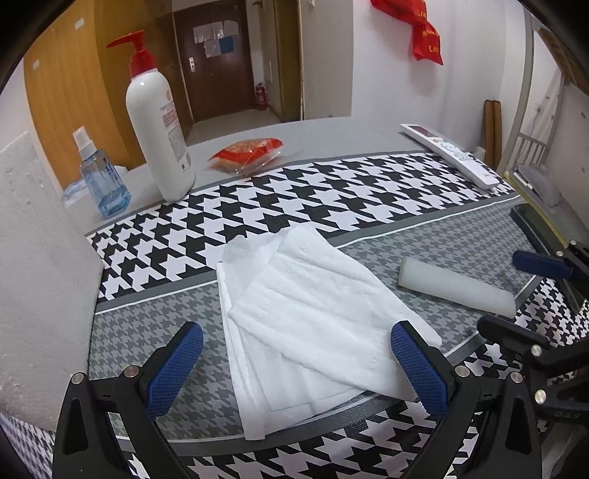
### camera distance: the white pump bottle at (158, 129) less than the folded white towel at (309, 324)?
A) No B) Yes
A

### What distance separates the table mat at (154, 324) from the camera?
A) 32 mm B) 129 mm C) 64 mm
B

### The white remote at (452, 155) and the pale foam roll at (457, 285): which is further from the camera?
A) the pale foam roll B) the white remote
B

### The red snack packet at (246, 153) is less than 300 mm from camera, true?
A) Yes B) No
A

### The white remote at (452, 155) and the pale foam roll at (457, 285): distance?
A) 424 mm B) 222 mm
B

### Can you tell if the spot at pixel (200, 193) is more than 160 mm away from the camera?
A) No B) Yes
B

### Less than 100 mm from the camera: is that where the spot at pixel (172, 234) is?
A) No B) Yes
A

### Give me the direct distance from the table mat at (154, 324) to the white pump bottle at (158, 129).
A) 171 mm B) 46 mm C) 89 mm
A

